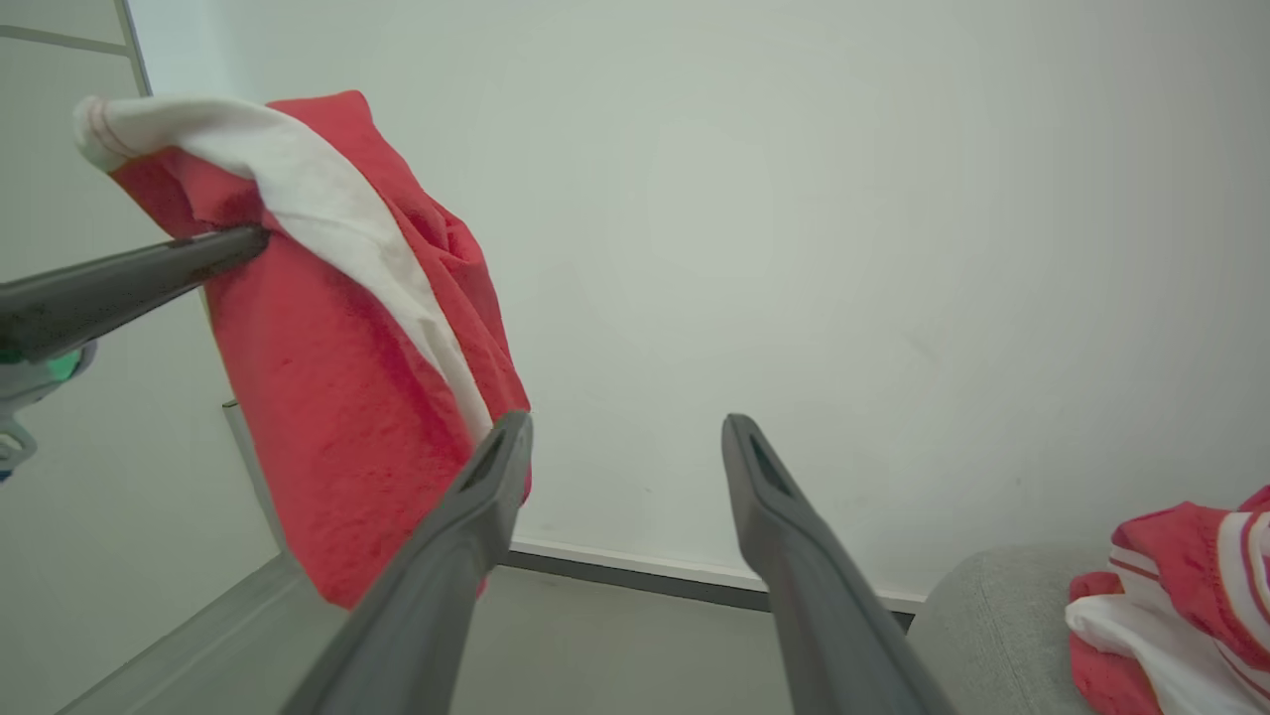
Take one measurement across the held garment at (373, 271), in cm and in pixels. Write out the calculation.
True size ≈ 10.7 cm
Endpoints: (220, 352), (464, 224)
Apparent size = √((464 − 220)² + (352 − 224)²) = 276 px
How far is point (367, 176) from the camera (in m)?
0.184
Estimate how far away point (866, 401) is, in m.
0.595
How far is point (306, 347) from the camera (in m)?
0.170
